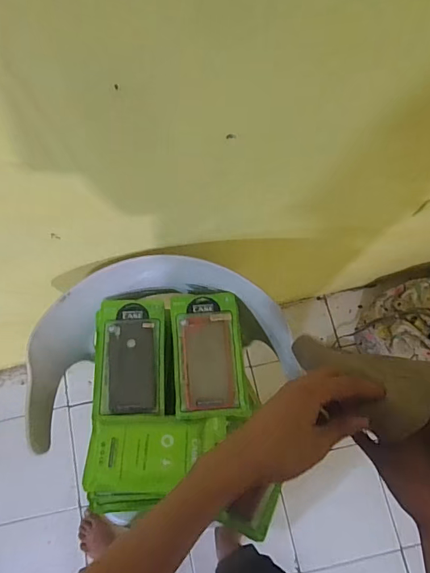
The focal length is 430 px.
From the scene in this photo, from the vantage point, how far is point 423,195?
73.0 centimetres

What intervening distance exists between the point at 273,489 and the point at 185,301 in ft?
1.270

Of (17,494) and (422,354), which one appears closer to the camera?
(422,354)

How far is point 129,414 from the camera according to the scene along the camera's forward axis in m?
0.681

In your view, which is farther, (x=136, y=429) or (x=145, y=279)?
(x=145, y=279)

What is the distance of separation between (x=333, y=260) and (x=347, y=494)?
2.082 ft

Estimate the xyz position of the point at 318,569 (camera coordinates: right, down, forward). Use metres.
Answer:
(0.283, 0.774, 1.168)

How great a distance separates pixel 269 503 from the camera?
2.598 ft

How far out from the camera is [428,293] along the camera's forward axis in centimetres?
120.6

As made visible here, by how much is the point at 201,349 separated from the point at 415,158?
0.444 metres

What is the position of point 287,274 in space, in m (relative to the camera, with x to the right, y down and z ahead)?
(0.192, -0.032, 1.130)

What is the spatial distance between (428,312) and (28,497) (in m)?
1.275

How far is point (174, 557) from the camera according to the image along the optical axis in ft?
1.103

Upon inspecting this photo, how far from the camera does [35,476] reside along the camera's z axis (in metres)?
1.301

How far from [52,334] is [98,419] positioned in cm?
16.4

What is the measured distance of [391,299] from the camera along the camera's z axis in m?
1.254

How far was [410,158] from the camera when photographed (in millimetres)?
643

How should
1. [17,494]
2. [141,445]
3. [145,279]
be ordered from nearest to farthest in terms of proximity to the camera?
[141,445] → [145,279] → [17,494]

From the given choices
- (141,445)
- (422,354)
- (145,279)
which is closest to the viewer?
(141,445)

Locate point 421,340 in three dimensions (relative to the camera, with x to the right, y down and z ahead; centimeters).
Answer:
(55.3, 14.4, 114.6)

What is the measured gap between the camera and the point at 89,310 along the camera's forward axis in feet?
2.539

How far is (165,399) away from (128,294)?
21.0 cm

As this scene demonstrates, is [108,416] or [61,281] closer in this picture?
[108,416]
